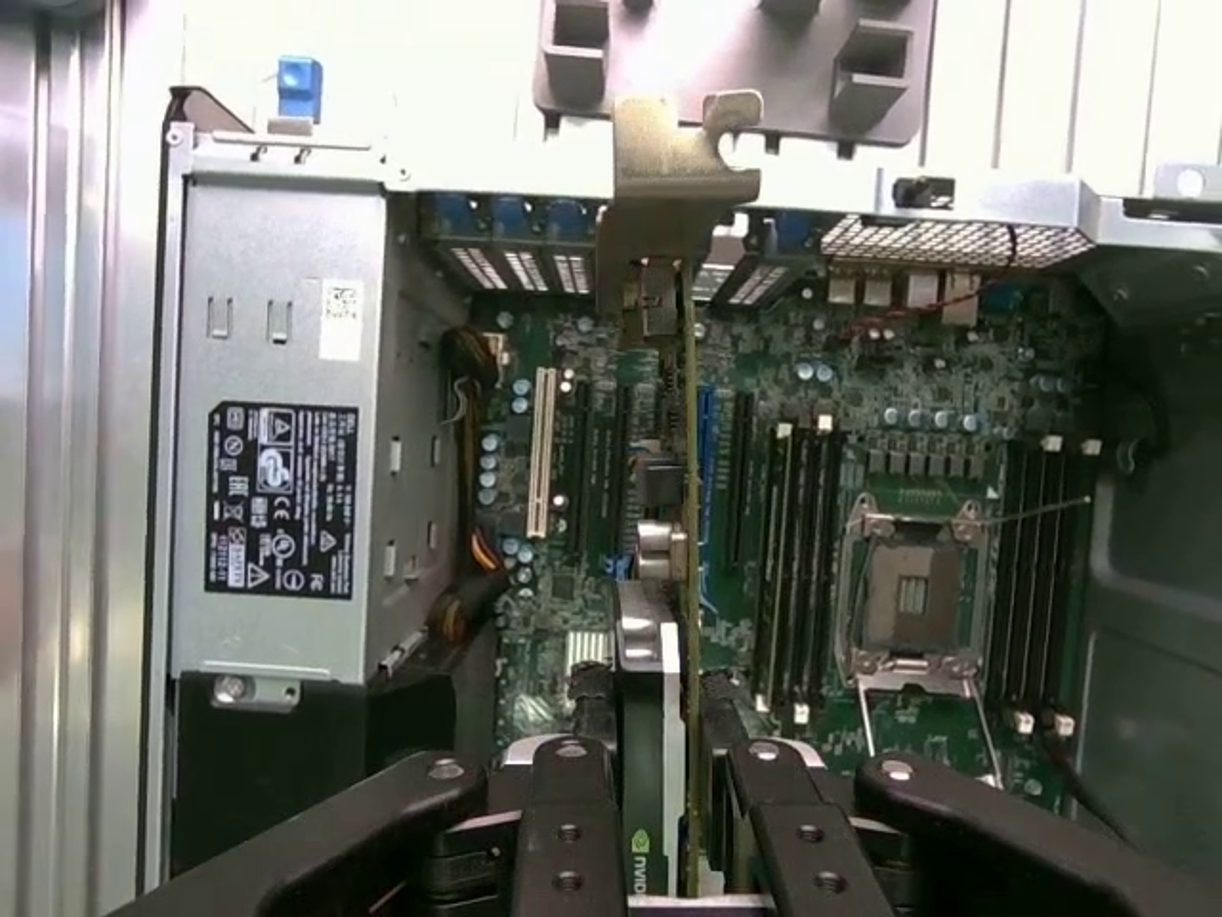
> Which way across the photo must the motherboard at 898,463 be dragged so that it reaches the black label? Answer right or left.
left
> How far should the white sticker at 340,295 move left/right, up/down and forward/back, in the camera's frame, to reach where the motherboard at 898,463 is?
23.8 cm right / 5.4 cm down / 14.0 cm forward
> From the camera's point of view, does the motherboard at 898,463 need to move closer or farther to get to the black label?
closer
> Is the black label under 2 cm wide?
no
> Vertically in the image, from the white sticker to the black label: up or down?
down
